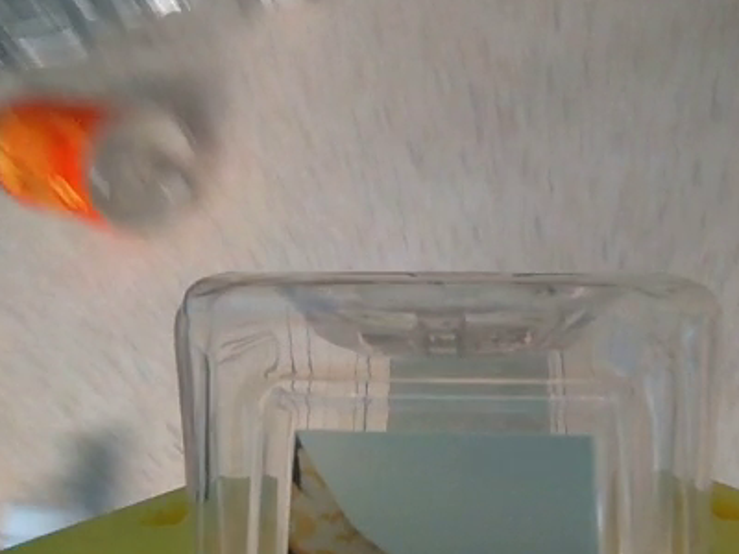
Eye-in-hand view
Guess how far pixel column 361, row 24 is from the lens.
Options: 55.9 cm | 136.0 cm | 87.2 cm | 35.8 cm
35.8 cm
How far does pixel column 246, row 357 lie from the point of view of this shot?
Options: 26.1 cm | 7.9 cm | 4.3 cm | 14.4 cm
7.9 cm
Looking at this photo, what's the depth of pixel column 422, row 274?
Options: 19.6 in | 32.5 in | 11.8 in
11.8 in
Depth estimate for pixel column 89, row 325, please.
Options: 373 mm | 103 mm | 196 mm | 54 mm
373 mm
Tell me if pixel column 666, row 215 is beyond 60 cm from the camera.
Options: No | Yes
No
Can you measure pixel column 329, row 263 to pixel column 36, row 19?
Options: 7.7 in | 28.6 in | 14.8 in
7.7 in
